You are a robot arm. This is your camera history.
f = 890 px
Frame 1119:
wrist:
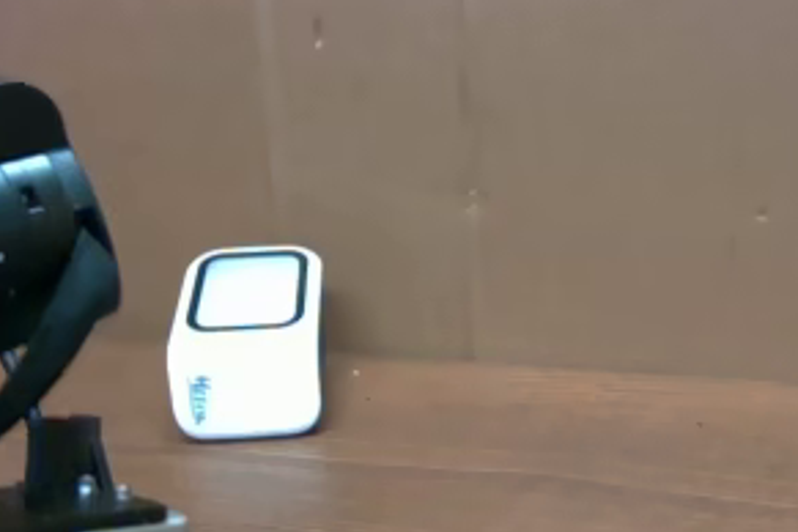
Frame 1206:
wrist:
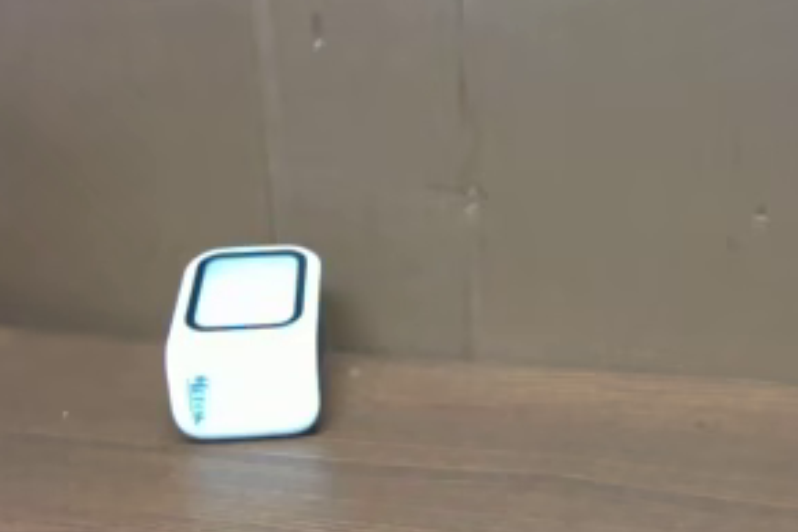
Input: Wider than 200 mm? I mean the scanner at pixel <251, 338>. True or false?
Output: false
